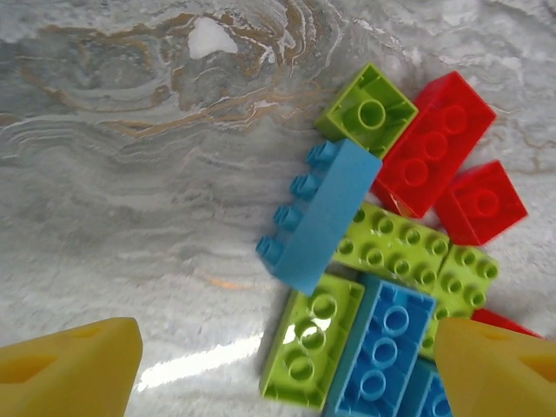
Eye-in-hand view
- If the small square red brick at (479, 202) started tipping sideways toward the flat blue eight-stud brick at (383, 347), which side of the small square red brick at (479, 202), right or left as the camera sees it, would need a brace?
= left
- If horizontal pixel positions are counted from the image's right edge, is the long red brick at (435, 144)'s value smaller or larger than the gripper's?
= smaller
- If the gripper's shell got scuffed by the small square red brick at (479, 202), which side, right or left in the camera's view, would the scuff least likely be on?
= left
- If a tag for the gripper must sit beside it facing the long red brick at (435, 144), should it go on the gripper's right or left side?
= right
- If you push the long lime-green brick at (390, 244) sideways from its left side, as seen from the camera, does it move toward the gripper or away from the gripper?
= away from the gripper
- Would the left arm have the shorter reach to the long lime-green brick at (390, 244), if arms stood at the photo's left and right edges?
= no
